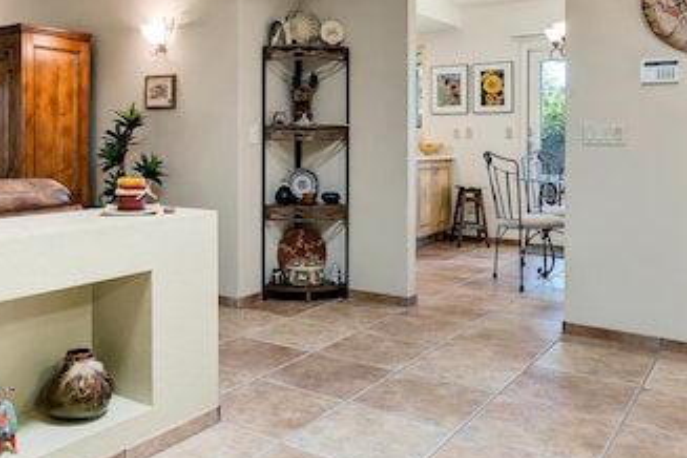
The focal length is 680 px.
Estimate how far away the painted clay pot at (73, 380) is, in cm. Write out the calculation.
Edge pixels: (78, 348), (78, 421)
Physical size ≈ 24.6 cm
Size in pixels = 421 − 348 = 73 px
Depth = focal length × physical size ÷ size in pixels = 680 × 24.6 ÷ 73 = 229.2 cm
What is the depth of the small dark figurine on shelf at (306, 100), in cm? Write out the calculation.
Edge pixels: (308, 73), (301, 124)
Physical size ≈ 37.3 cm
Size in pixels = √((308 − 301)² + (124 − 73)²) = 51 px
Depth = focal length × physical size ÷ size in pixels = 680 × 37.3 ÷ 51 = 497.3 cm
